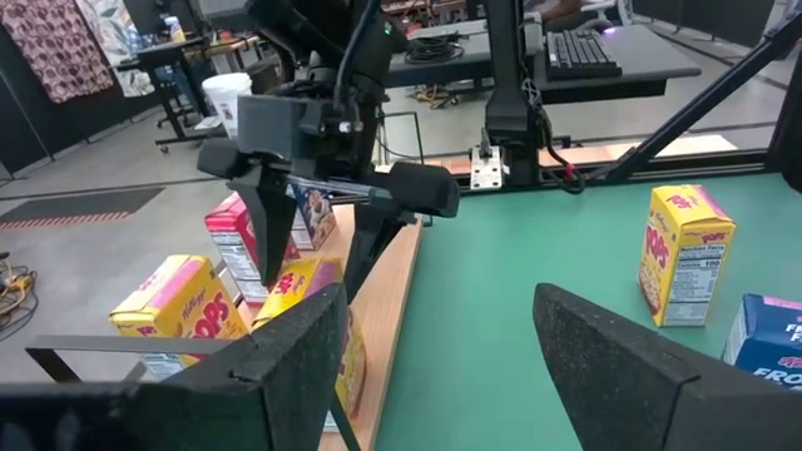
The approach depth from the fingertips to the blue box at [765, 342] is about 10.7 cm.
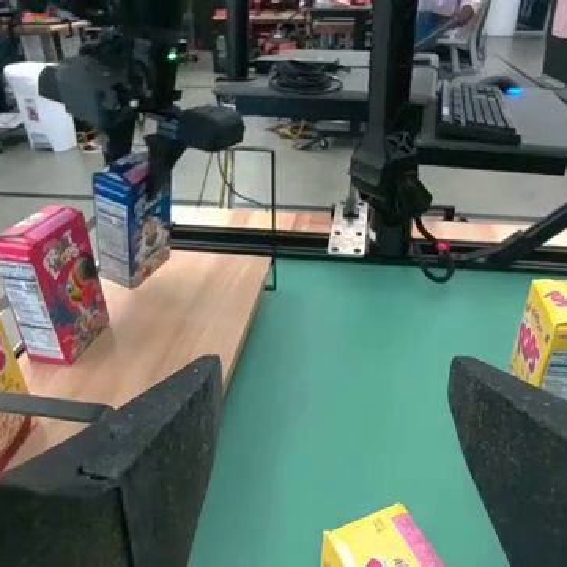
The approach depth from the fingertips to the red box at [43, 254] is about 29.5 cm.
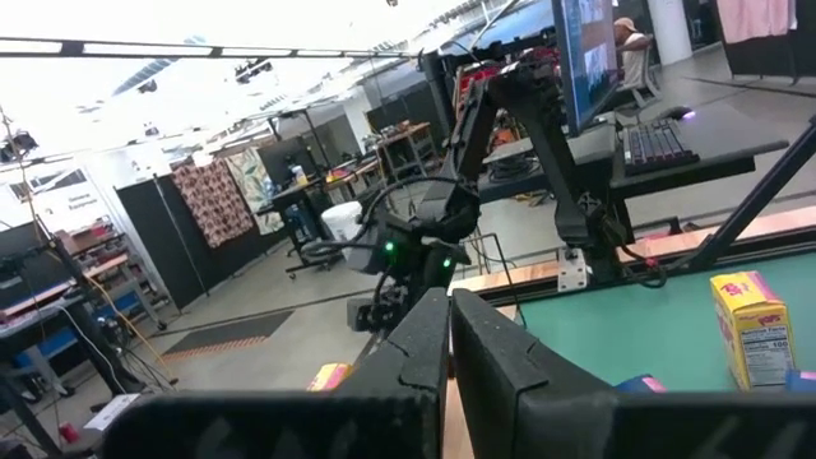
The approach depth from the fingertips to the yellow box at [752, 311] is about 23.9 cm.
